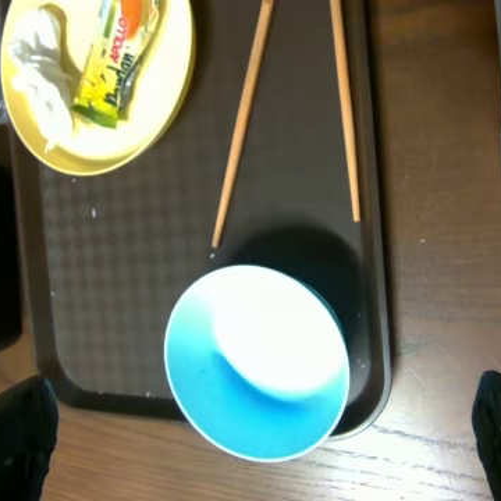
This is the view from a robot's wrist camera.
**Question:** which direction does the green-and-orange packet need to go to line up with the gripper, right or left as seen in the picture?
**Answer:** right

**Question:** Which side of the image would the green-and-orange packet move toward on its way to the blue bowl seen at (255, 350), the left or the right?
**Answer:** right

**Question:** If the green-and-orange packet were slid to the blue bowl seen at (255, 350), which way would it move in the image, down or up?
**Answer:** down

